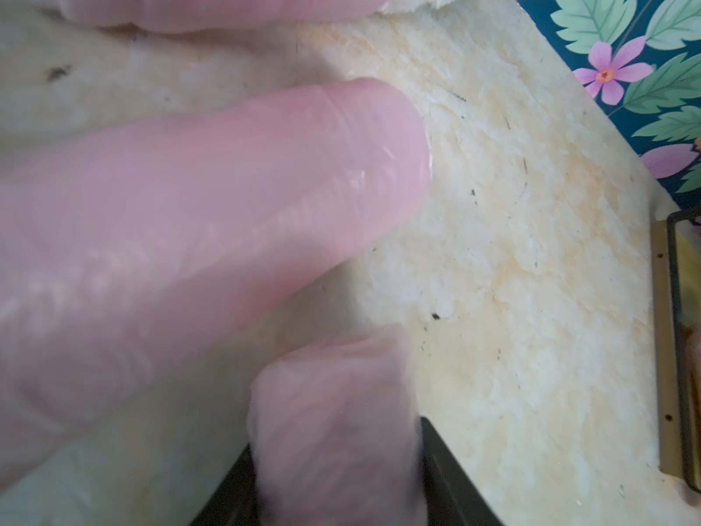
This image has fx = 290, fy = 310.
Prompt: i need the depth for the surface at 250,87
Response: Approx. 124 mm.

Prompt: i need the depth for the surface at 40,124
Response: Approx. 90 mm.

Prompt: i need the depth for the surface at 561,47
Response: Approx. 283 mm.

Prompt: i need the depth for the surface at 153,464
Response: Approx. 86 mm.

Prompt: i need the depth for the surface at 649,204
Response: Approx. 286 mm.

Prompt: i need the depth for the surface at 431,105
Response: Approx. 175 mm.

